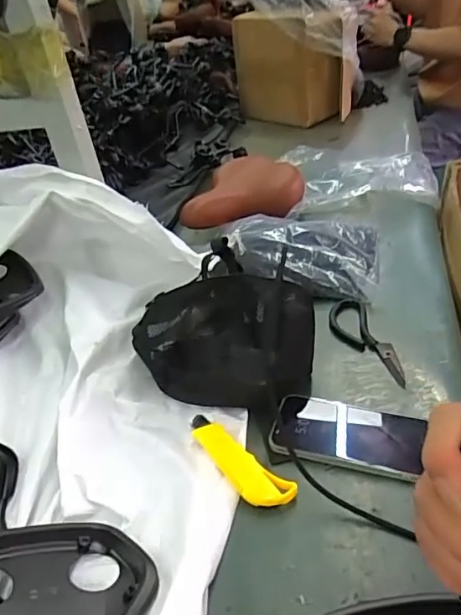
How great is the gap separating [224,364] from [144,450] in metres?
0.128

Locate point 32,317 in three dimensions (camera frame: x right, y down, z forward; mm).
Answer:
(-284, 14, 737)

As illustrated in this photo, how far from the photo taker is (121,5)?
247.0 centimetres

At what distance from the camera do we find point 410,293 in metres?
0.723

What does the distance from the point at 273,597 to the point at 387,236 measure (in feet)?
1.903

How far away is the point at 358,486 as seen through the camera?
0.506 m

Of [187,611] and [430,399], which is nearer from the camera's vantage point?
[187,611]

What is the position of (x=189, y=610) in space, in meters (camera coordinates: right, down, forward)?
(-0.034, 0.246, 0.408)

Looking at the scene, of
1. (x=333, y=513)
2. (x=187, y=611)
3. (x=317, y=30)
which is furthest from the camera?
(x=317, y=30)

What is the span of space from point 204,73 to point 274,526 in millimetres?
1285

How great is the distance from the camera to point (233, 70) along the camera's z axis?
1568 millimetres

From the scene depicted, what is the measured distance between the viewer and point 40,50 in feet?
2.132

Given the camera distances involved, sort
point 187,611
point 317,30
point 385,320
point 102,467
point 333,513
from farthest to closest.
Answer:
point 317,30, point 385,320, point 102,467, point 333,513, point 187,611

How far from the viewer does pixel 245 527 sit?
1.579ft

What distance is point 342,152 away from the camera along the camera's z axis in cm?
111.7

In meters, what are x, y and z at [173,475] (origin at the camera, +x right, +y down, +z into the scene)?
(-0.060, 0.177, 0.534)

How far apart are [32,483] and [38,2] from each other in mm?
567

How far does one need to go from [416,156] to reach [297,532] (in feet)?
2.748

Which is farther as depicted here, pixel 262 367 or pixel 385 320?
pixel 385 320

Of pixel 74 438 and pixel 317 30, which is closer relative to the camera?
pixel 74 438

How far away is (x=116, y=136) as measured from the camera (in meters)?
1.142

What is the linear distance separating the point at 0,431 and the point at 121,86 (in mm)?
933

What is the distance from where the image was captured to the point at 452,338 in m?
0.657
